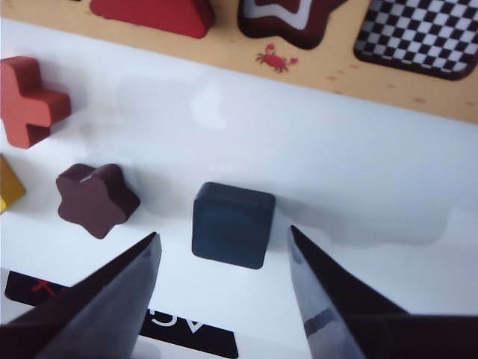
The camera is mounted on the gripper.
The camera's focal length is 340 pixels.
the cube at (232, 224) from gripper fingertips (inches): 0.3
